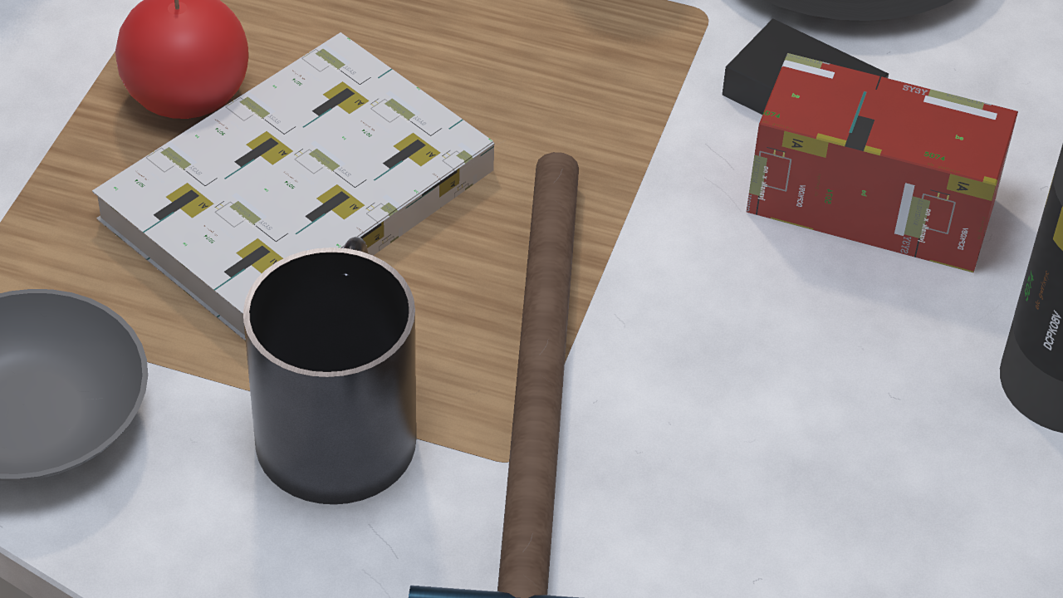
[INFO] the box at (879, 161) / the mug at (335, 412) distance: 0.35 meters
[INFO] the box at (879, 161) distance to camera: 1.30 meters
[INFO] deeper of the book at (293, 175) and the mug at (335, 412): The book
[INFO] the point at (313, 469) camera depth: 1.19 meters
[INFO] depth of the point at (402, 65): 1.43 meters
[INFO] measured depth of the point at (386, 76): 1.39 meters
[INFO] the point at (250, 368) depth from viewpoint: 1.17 meters
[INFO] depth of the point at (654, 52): 1.45 meters
